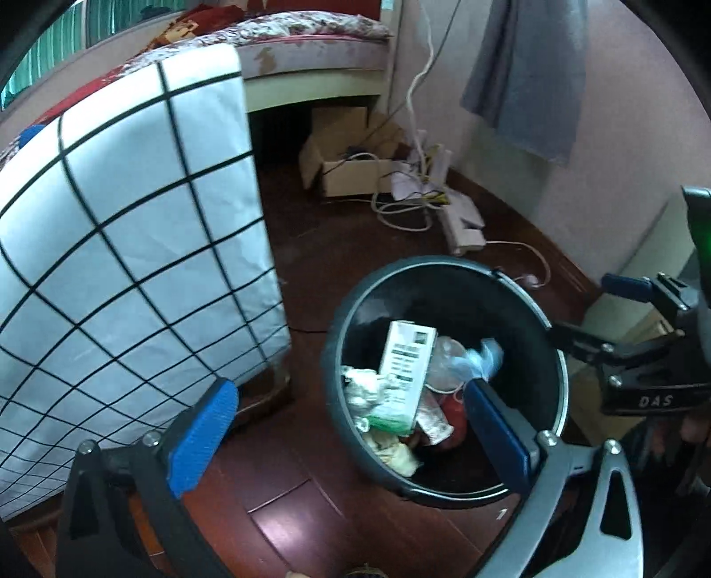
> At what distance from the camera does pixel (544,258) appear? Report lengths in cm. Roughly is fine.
62
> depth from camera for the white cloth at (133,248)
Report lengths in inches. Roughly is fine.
4
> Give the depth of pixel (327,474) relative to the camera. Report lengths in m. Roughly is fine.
0.35
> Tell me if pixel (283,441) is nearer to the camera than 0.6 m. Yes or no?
Yes
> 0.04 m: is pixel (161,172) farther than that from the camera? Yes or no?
Yes
